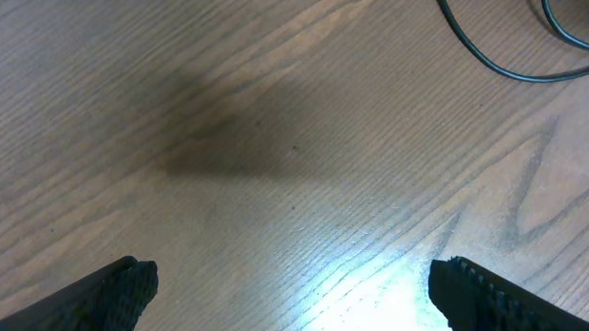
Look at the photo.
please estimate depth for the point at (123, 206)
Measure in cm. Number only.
24.6
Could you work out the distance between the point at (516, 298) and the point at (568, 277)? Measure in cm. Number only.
25.1
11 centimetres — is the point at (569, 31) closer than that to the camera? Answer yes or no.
No.
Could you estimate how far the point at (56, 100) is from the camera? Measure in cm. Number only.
25.6
